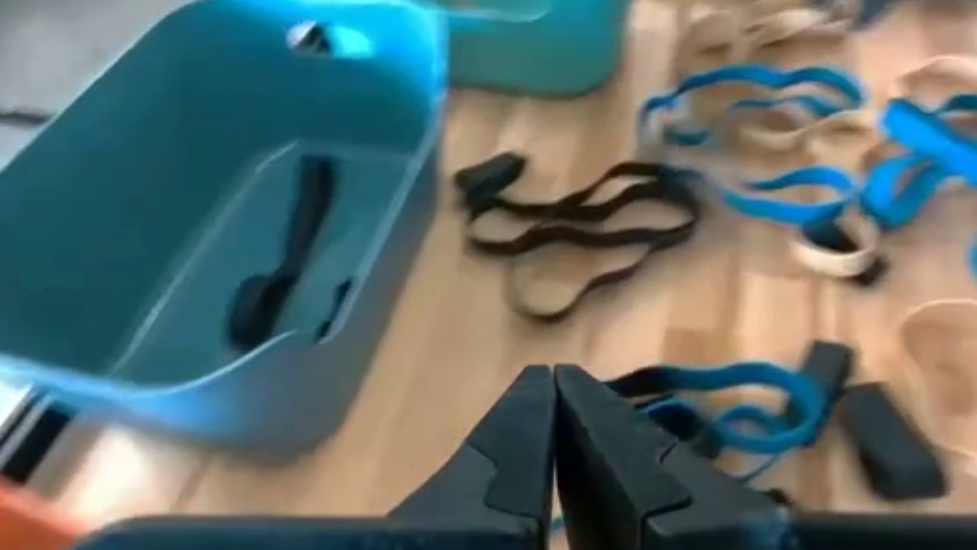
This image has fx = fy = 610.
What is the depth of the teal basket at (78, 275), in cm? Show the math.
Physical span ≈ 20.3 cm
Edges: (56, 119), (405, 277)
Apparent span = √((405 - 56)² + (277 - 119)²) = 383 px
Depth = focal length · physical span / apparent span = 610 · 20.3 / 383 = 32.3 cm
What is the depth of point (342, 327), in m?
0.29
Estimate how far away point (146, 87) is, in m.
0.37
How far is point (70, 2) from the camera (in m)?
2.54
